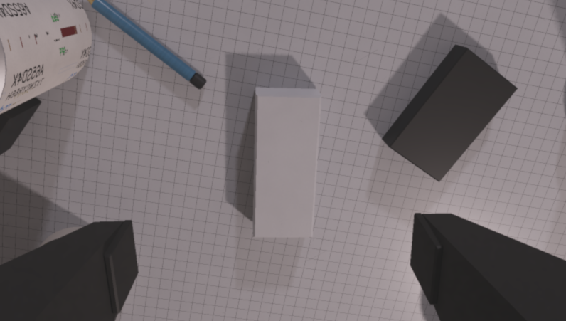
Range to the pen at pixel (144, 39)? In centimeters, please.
About 30.2 centimeters

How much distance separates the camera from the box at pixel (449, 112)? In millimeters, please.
About 317 millimeters

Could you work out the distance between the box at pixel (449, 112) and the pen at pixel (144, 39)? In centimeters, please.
About 19.8 centimeters

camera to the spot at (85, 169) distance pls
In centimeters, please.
About 33.5 centimeters

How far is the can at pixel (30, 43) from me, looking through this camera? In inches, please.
About 8.6 inches

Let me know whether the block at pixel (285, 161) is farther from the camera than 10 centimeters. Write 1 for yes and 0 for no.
1

